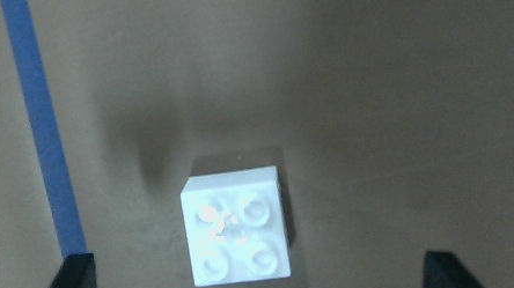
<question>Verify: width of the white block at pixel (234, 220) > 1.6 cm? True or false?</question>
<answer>True</answer>
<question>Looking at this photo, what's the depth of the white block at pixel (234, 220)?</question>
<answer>17.6 cm</answer>
